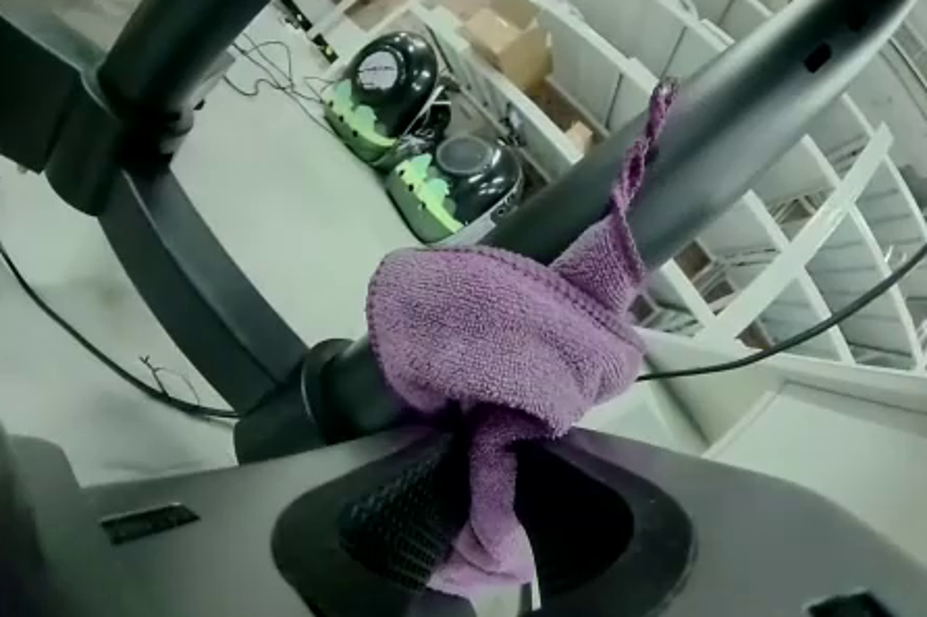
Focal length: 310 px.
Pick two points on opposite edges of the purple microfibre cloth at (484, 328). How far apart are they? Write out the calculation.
True size ≈ 8.9 cm
Endpoints: (368, 314), (640, 347)
Size in pixels = √((640 − 368)² + (347 − 314)²) = 274 px
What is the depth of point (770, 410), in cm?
24.4
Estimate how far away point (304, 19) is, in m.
2.12
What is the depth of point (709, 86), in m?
0.08
